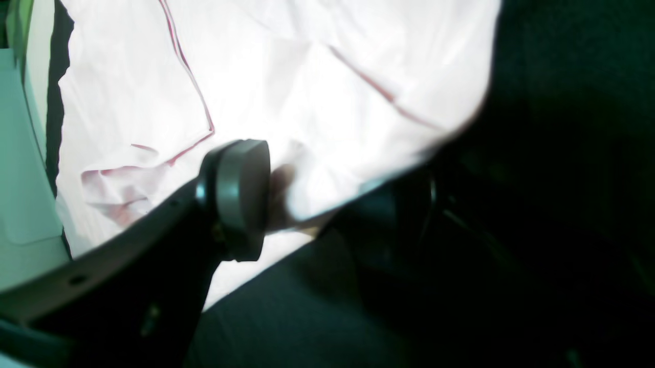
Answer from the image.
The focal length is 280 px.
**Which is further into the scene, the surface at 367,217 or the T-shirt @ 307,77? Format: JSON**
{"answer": "T-shirt @ 307,77"}

